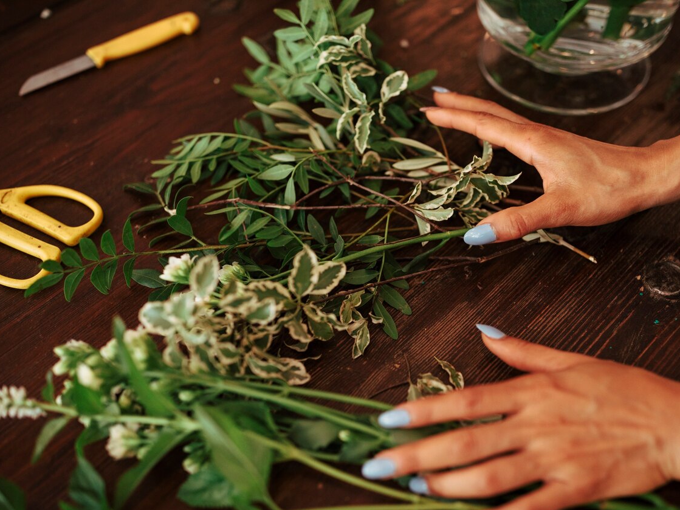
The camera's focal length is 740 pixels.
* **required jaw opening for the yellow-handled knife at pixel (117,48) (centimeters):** 1.7
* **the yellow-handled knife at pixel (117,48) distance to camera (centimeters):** 62.2
